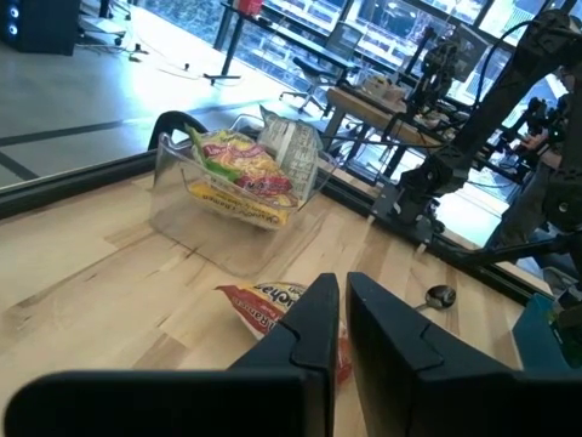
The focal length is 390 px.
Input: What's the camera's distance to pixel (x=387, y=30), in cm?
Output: 419.4 cm.
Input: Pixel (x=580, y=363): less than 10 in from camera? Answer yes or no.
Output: No.
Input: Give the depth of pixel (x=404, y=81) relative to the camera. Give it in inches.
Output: Approximately 132.3 in.
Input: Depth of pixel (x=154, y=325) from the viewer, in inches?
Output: Roughly 13.8 in from the viewpoint.
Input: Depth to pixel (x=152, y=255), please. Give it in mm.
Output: Looks like 427 mm.
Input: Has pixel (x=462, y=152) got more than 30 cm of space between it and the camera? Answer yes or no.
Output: Yes.
